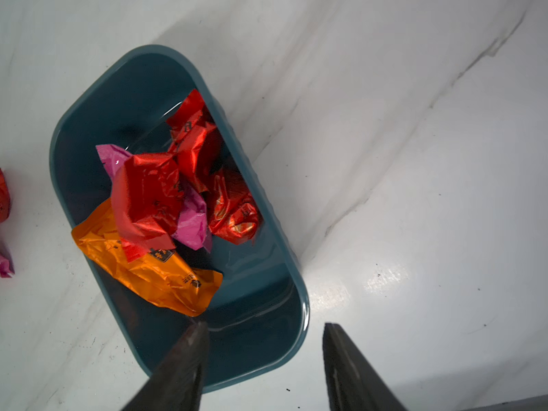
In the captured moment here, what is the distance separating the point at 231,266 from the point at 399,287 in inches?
6.12

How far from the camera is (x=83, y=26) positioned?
24.3 cm

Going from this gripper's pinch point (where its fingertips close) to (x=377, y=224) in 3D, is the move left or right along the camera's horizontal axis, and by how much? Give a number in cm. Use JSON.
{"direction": "right", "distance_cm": 9.1}

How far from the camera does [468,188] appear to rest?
18.4 cm

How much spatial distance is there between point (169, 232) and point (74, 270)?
0.230m

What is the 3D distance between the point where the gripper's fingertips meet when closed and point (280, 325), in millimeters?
109

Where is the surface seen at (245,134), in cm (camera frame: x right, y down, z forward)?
(-2.8, -6.3, 21.6)

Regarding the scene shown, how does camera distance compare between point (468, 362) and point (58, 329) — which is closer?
point (468, 362)

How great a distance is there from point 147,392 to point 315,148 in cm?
18.5

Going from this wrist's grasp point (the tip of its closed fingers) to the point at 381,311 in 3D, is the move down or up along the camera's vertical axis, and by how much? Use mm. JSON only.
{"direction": "down", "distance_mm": 38}

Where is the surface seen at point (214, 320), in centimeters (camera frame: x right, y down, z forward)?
(-6.4, 11.3, 24.2)

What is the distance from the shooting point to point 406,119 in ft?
0.615

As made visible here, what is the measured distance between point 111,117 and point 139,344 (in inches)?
7.41

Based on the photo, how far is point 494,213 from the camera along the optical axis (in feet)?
0.599

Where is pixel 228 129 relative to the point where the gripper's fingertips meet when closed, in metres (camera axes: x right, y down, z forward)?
(-0.028, -0.098, 0.058)

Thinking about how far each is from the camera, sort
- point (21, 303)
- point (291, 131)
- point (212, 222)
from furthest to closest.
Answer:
point (21, 303) > point (291, 131) > point (212, 222)

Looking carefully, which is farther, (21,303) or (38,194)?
(21,303)

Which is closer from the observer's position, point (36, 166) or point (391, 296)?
point (391, 296)

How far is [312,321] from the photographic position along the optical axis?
222 millimetres

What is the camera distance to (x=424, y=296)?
7.84 inches

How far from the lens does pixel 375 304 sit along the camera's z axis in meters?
0.208

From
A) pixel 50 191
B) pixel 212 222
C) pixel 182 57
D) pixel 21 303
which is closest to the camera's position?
pixel 182 57

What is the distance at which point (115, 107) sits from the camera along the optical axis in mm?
197

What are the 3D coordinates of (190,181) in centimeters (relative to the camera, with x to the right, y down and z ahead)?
(-6.9, -1.9, 18.7)

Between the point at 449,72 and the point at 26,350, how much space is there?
0.588 m

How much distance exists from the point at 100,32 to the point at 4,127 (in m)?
0.187

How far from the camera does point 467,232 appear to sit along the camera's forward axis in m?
0.188
